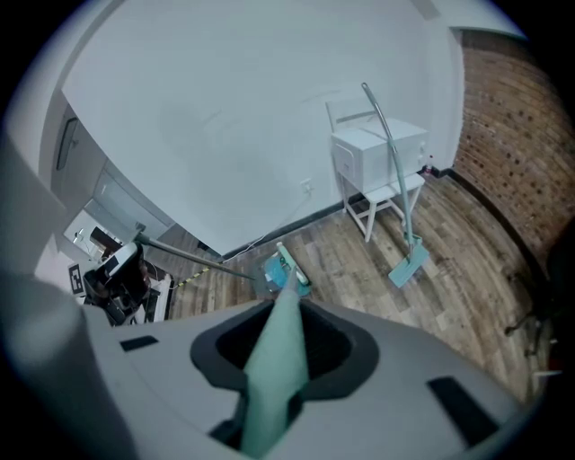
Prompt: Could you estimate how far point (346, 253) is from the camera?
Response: I'd say 95.0 cm.

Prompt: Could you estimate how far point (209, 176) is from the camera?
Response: I'd say 75.1 cm.

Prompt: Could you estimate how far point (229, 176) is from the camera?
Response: I'd say 78.7 cm.

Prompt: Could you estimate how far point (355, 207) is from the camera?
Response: I'd say 115.1 cm.

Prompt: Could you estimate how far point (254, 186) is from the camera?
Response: I'd say 87.7 cm.

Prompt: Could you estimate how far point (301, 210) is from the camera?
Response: I'd say 112.4 cm.

